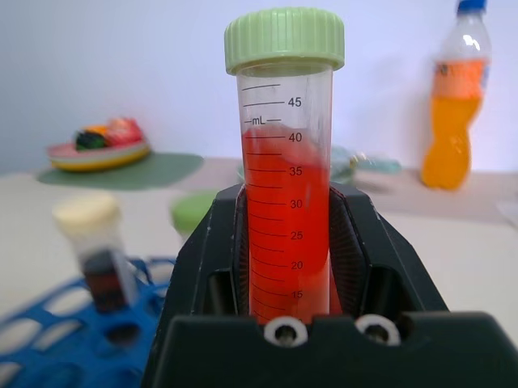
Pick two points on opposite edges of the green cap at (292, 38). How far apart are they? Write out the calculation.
True size ≈ 2.9 cm
Edge pixels: (225, 43), (343, 36)
Size in the image = √((343 − 225)² + (43 − 36)²) = 118 px
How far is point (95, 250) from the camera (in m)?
0.176
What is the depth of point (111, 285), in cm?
18.7
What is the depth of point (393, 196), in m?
0.445
